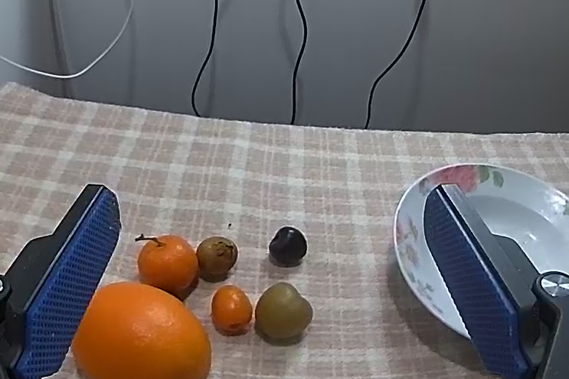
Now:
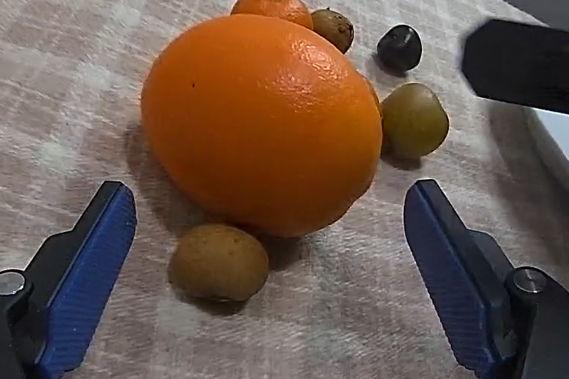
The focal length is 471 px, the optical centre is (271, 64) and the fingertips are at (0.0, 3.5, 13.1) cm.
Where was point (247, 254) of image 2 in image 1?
out of view
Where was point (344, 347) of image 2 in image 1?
out of view
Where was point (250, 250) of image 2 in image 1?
out of view
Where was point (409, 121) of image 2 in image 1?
[277, 313]
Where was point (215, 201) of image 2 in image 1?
out of view
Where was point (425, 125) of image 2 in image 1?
[291, 313]
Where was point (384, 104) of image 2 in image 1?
[258, 303]
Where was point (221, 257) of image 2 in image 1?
out of view
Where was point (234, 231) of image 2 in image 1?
out of view
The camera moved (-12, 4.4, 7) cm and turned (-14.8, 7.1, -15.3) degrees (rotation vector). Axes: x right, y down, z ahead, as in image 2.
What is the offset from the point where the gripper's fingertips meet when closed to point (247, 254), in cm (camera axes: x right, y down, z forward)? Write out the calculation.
Match in image 1: out of view, so can't triangulate
Estimated depth ≈ 12.3 cm
Right of the camera ≈ -0.7 cm
Down from the camera ≈ 5.3 cm
From the fingertips = (right, down, depth) - fingertips = (-0.7, 5.3, 12.3) - (0.0, 3.5, 13.1) = (-0.7, 1.8, -0.8) cm
Between the fingers? maybe
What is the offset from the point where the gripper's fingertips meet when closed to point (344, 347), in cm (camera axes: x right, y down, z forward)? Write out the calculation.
Match in image 1: out of view, so can't triangulate
Estimated depth ≈ 13.2 cm
Right of the camera ≈ 2.4 cm
Down from the camera ≈ 9.2 cm
From the fingertips = (right, down, depth) - fingertips = (2.4, 9.2, 13.2) - (0.0, 3.5, 13.1) = (2.4, 5.7, 0.1) cm
Between the fingers? no
